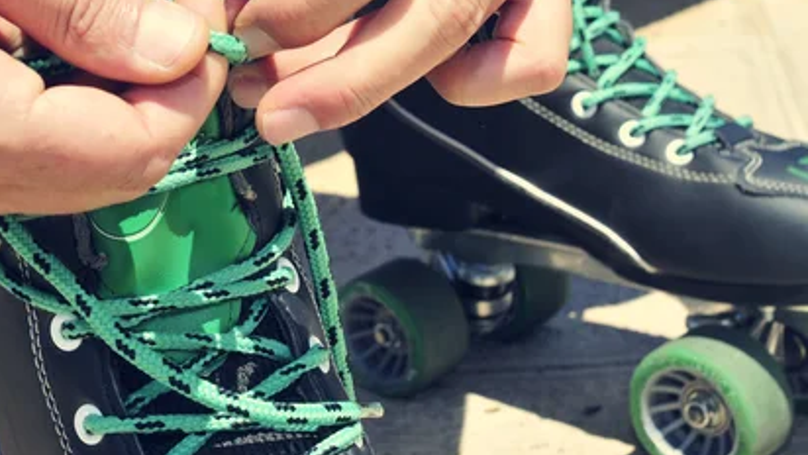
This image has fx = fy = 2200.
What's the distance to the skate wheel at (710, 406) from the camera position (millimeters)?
It's about 818 millimeters away.
